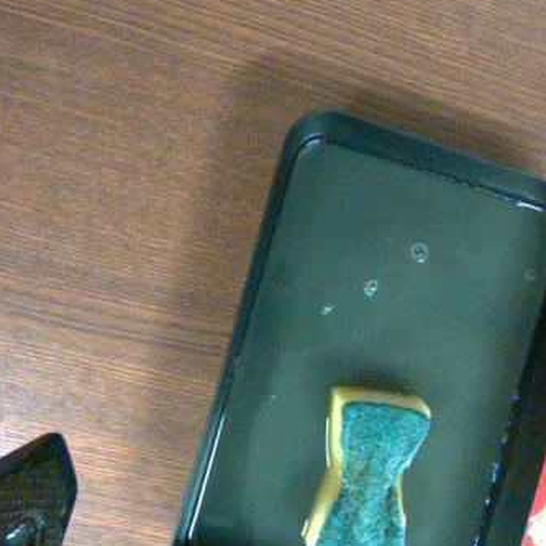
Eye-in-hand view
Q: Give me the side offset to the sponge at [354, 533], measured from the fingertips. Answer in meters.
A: Around 0.009m to the right.
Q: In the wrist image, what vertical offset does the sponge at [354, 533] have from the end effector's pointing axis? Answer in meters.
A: Approximately 0.189m down.
